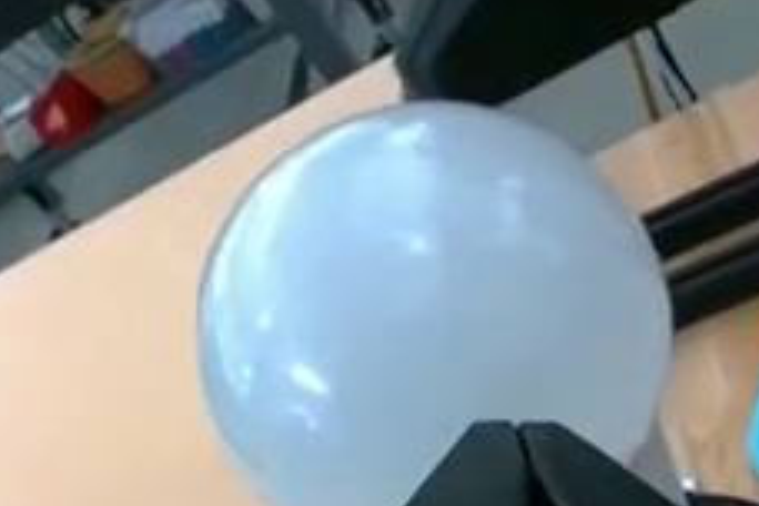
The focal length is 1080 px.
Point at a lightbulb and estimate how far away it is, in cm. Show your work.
Location: (434, 291)
Endpoints: (204, 381), (649, 242)
Span in the image = sqrt((649 - 204)^2 + (381 - 242)^2) = 466 px
Actual span ≈ 5.6 cm
Distance from the camera = focal length * actual span / span in the image = 1080 * 5.6 / 466 = 13.0 cm
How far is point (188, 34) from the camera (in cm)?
250.5
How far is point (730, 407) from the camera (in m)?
0.468
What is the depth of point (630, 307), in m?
0.123
